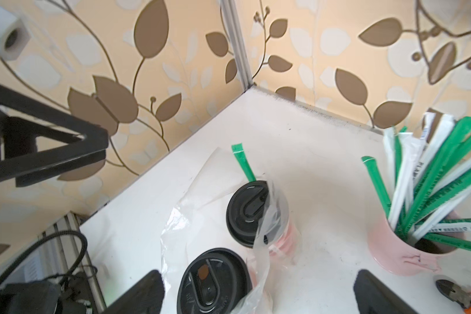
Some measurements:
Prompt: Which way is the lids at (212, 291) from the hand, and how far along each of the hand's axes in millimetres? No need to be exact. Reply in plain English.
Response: In the tool frame, the lids at (212, 291) are offset from the fingertips by 50 millimeters left, 118 millimeters down and 73 millimeters forward.

